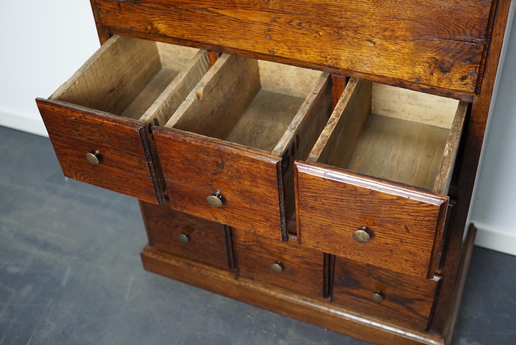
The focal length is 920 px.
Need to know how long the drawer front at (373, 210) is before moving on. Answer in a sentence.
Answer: I'd put the drawer front at (373, 210) at 0.23 metres.
